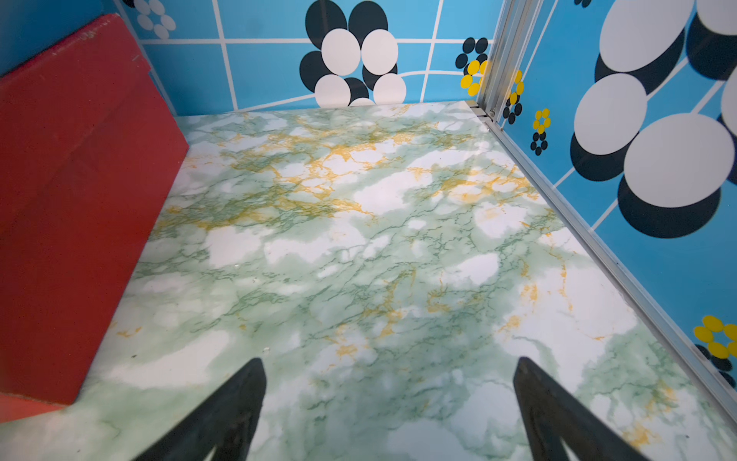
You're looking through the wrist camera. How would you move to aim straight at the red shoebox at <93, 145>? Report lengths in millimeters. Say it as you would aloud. left one hundred ninety-three millimetres; up fifty-six millimetres
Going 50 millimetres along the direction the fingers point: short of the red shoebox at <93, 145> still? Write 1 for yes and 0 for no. 1
